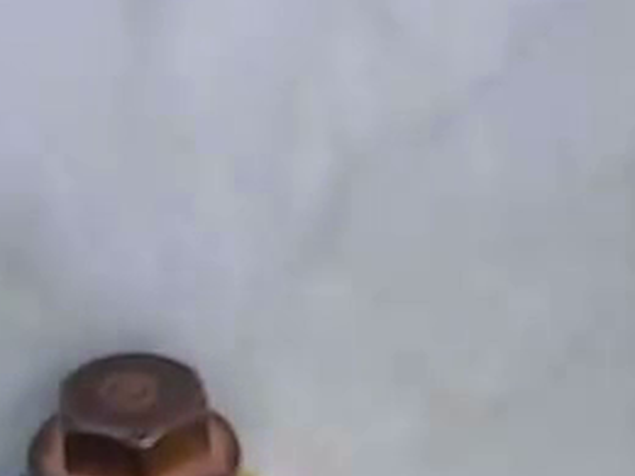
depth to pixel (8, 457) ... 12.7 cm
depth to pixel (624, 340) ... 12.8 cm
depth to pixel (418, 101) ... 11.9 cm
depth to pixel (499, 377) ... 12.9 cm
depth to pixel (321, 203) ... 12.1 cm
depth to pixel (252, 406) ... 12.7 cm
